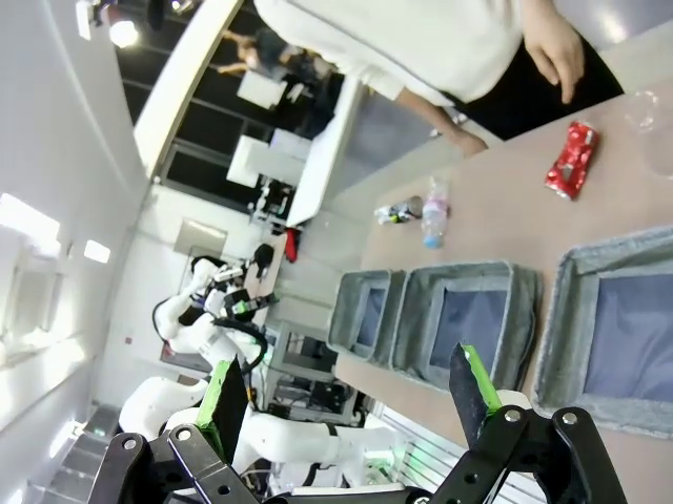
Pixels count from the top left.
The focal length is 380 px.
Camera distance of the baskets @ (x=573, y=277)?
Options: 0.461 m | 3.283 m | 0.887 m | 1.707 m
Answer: 0.461 m
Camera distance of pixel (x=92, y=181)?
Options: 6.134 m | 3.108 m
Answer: 3.108 m
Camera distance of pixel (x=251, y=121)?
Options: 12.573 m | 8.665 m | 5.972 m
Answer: 5.972 m
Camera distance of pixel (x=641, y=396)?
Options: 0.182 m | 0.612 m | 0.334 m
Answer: 0.334 m
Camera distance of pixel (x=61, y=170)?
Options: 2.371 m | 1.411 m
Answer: 2.371 m
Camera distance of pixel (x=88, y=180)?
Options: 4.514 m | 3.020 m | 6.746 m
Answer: 3.020 m
